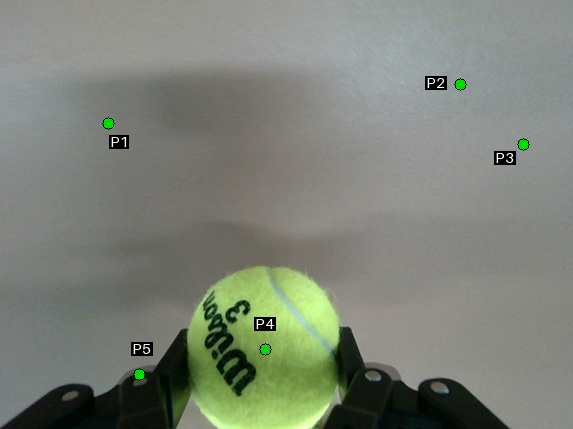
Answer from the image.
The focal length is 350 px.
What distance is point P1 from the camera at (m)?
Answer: 0.199
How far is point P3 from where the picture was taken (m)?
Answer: 0.206
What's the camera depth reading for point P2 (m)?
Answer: 0.194
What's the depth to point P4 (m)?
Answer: 0.120
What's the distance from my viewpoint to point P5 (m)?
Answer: 0.114
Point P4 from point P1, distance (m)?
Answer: 0.160
